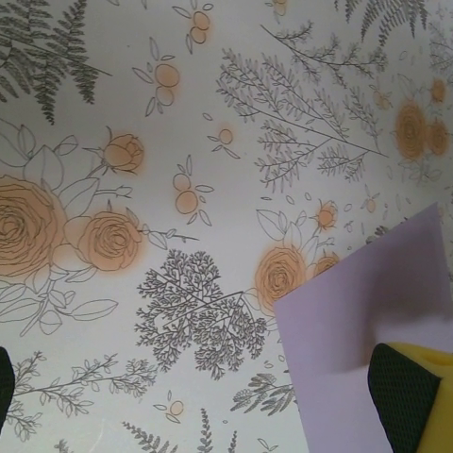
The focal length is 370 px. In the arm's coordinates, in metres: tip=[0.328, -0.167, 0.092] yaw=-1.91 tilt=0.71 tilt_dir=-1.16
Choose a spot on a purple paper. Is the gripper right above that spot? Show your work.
Purple paper: pixel (385, 294)
Where the gripper would land: (94, 308)
Error right in the image ~ 0.219 m
Error up in the image ~ -0.016 m (measured parallel to the ground, though from here the point appears above the landing spot)
Image right, in the arm's axes = (cos(yaw), sin(yaw)) = (cos(-1.91), sin(-1.91)) = (-0.333, -0.943)
Image up, in the arm's axes = (-sin(yaw), cos(yaw)) = (0.943, -0.333)
Move = error right * image right + error up * image up = 0.219 * (-0.333, -0.943) + (-0.016) * (0.943, -0.333) = (-0.088, -0.201) m
Target = tip + move = (0.328, -0.167) + (-0.088, -0.201) = (0.240, -0.368) m
Length of the move = sqrt((-0.088)**2 + (-0.201)**2) = 0.219 m
Lined up (within 0.02 m)? 0.219 >= 0.02, so no
